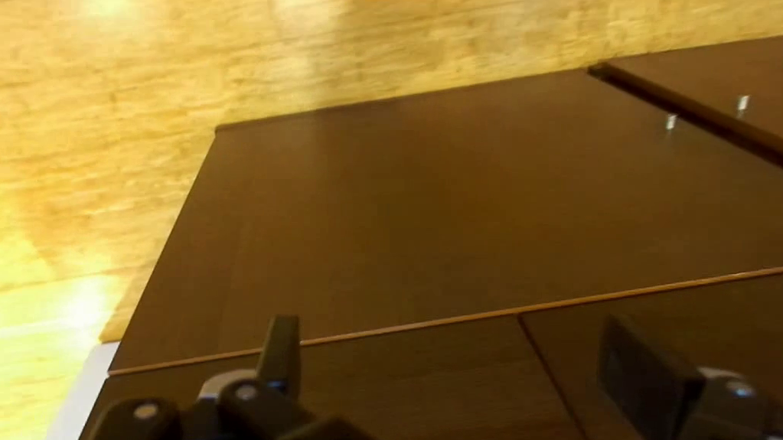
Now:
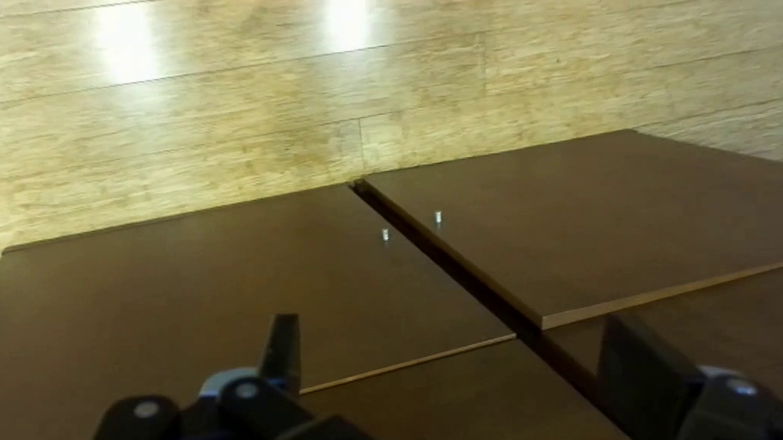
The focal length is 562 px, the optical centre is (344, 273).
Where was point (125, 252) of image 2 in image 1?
[347, 133]
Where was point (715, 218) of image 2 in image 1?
out of view
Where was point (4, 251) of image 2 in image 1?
[216, 129]
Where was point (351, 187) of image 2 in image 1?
[590, 73]
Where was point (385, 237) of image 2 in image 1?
[669, 125]
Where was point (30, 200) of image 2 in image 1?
[244, 74]
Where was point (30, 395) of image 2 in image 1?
[311, 266]
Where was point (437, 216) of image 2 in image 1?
[741, 101]
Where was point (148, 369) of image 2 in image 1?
[435, 250]
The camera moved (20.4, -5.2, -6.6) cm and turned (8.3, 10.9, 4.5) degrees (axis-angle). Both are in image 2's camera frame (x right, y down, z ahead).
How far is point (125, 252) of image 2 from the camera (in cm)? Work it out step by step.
In image 1: (347, 133)
Lens distortion: small
With the camera's turn undone = (347, 133) rotated by (-8.3, -10.9, -4.5) degrees = (232, 220)
Parallax in x = 232 − 125 = 107 px
Pixels from centre = 232 − 344 = -112 px
Depth = (focal length × move right − pixels from centre × move ahead) ÷ parallax = (562 × 20.4 − (-112) × (-6.6)) ÷ 107 = (11464.8 − 739.2) ÷ 107 = 10725.6 ÷ 107 = 100.2 cm
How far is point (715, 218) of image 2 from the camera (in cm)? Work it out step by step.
In image 1: out of view, so can't triangulate
Depth ≈ 79.9 cm
